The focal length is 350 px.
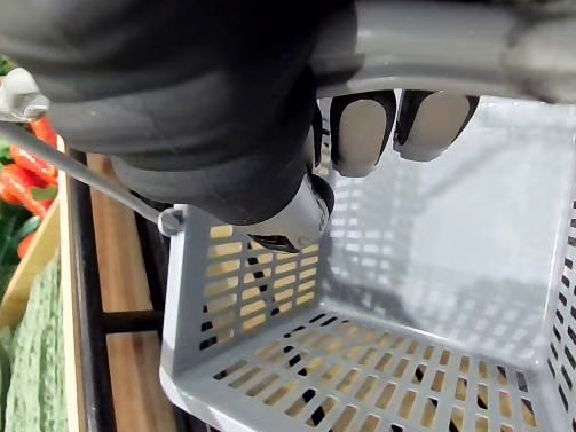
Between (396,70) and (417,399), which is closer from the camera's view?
(396,70)

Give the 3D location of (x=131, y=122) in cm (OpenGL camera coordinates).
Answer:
(-2.5, 1.5, -5.6)

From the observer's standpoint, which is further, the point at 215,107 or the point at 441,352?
the point at 441,352

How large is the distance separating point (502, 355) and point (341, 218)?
0.18 metres

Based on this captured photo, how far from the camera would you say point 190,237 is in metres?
0.25

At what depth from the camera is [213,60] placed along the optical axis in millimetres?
51

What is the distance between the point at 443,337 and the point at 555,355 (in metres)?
0.08

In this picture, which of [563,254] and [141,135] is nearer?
[141,135]

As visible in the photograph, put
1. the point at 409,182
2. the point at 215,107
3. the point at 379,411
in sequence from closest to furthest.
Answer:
the point at 215,107 < the point at 379,411 < the point at 409,182

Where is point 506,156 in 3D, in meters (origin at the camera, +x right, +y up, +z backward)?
(0.182, 0.050, -0.279)

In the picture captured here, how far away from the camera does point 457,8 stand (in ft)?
0.18

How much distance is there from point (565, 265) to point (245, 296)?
25.4 cm

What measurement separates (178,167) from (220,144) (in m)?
0.01

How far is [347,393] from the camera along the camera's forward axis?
242mm

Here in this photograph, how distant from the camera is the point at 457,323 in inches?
11.95

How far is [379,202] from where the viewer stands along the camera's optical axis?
34.0 centimetres

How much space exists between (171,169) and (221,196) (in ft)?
0.04

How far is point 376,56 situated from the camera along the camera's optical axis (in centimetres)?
6.1

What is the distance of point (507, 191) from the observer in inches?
11.14

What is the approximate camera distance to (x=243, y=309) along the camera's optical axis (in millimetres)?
296

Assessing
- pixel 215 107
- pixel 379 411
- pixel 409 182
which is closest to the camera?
pixel 215 107

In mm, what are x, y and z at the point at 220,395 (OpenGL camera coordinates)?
(-45, -119, -232)

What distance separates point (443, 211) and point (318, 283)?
0.15 meters
